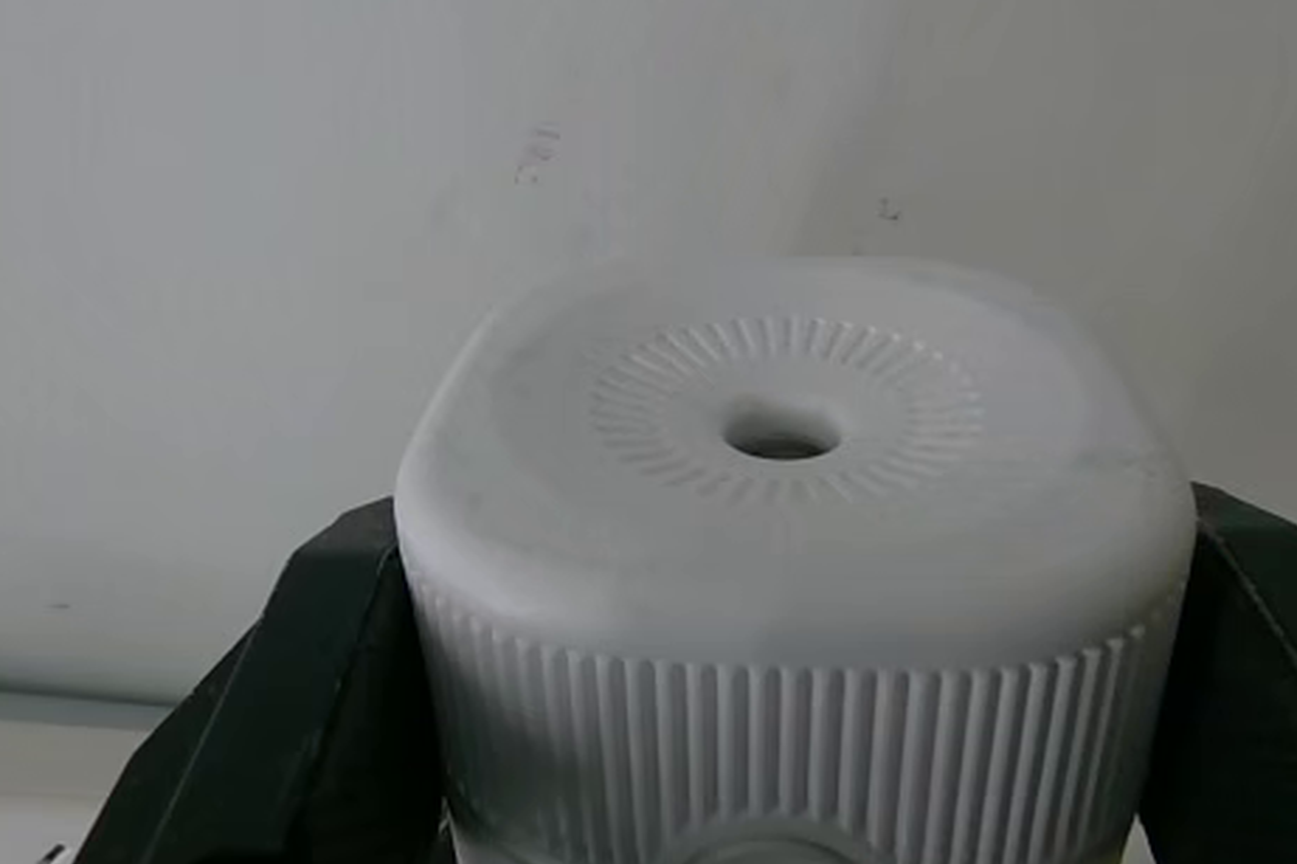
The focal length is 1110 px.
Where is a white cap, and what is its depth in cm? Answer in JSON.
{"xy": [794, 553], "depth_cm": 6.8}
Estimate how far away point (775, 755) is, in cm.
6.6
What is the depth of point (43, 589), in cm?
23.3
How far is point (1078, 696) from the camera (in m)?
0.07
